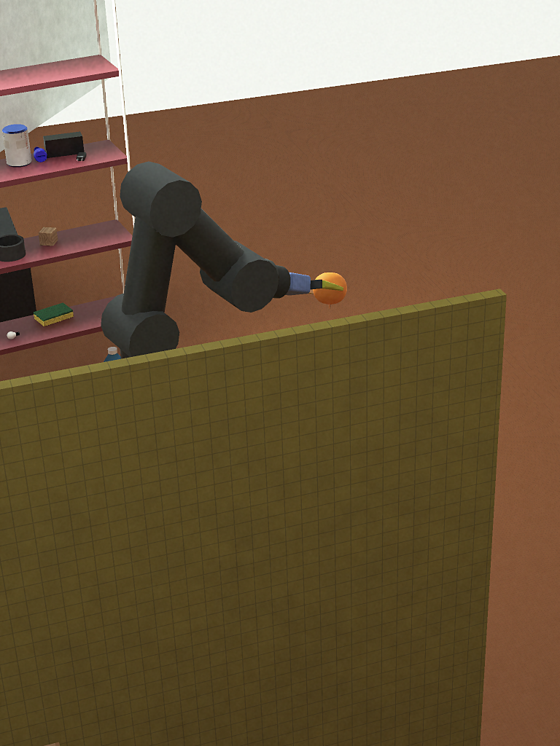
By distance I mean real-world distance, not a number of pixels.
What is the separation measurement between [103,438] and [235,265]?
0.841m

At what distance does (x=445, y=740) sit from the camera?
2237 mm

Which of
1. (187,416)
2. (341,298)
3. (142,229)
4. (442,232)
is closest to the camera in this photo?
(187,416)

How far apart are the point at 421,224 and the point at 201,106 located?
1857 millimetres

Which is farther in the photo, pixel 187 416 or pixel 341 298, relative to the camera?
pixel 341 298

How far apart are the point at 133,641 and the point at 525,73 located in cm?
584.4

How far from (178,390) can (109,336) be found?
834mm

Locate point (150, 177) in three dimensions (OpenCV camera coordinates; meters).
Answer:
(-0.234, -0.354, 2.419)

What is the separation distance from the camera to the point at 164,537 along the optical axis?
1851 millimetres

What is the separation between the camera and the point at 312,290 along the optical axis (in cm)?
279.5

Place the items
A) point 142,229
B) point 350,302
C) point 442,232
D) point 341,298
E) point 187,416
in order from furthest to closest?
point 442,232, point 350,302, point 341,298, point 142,229, point 187,416

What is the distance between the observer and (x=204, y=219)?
2476 millimetres

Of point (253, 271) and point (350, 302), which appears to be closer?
point (253, 271)

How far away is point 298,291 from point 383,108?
14.149 ft

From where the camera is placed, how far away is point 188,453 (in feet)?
5.900

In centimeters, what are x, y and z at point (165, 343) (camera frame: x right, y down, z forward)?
(-21.6, -5.6, 252.6)

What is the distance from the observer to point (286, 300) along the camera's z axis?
195.10 inches

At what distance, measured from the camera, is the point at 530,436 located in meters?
4.107

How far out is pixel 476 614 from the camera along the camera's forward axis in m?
2.119

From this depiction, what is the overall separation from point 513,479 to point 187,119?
11.305 feet

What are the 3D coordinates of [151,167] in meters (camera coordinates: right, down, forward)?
(-0.236, -0.376, 2.449)

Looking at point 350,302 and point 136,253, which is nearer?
point 136,253

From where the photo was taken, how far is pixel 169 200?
239.9cm
